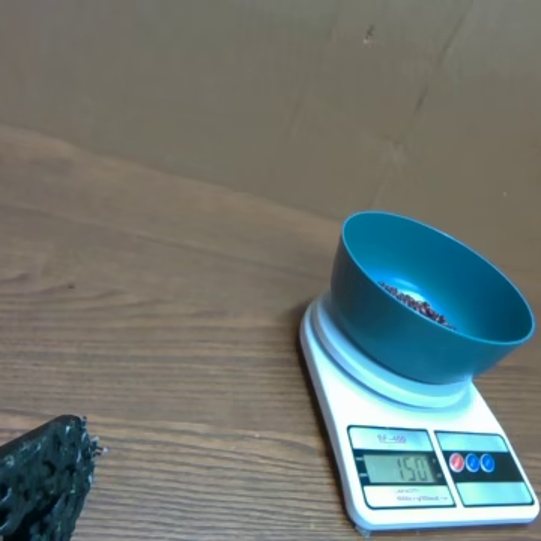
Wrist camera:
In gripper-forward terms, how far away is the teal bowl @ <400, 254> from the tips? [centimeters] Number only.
35.1
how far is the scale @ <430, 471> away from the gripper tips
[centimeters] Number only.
25.6
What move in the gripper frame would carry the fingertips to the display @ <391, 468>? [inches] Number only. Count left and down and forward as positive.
[-1.5, 6.9, 6.0]
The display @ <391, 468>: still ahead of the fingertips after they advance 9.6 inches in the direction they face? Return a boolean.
False
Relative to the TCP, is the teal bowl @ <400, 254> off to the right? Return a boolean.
True
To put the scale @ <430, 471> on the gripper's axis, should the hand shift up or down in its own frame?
down
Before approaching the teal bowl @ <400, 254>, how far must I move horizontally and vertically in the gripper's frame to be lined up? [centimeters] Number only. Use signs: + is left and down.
[-6.5, 11.7]
